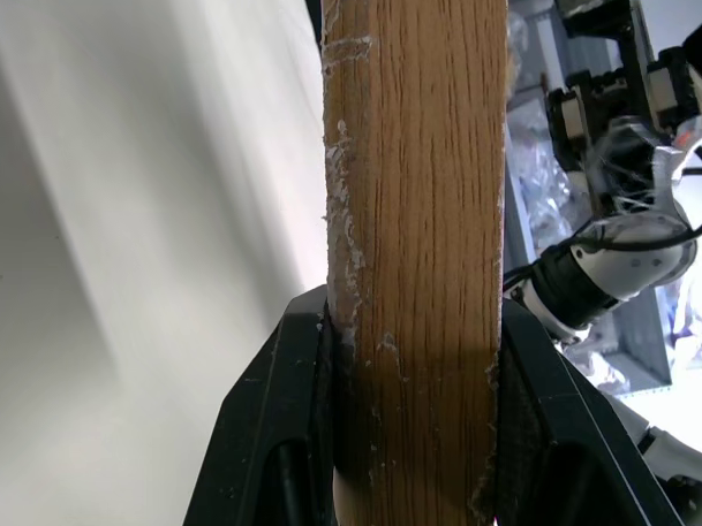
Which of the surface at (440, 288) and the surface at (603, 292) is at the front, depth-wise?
It looks like the surface at (440, 288) is nearer.
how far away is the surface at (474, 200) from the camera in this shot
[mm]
Approximately 69 mm.
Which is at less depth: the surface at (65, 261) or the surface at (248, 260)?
The surface at (65, 261) sits closer.
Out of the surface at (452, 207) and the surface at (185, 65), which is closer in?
The surface at (452, 207) is closer.
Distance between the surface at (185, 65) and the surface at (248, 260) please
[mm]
They're about 123 mm apart.
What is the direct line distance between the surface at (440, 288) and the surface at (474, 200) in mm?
approx 14 mm
